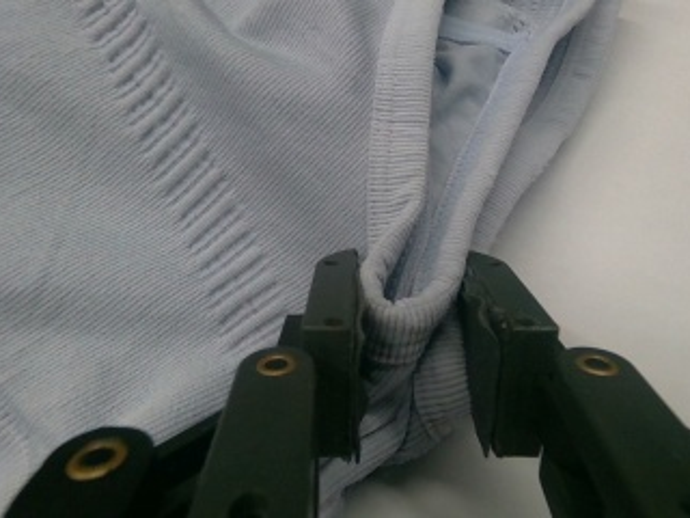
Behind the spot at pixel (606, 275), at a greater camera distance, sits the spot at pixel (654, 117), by 3 centimetres.
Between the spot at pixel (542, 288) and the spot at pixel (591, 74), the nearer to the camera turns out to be the spot at pixel (542, 288).
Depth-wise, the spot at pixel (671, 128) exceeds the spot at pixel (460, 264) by 5 centimetres.
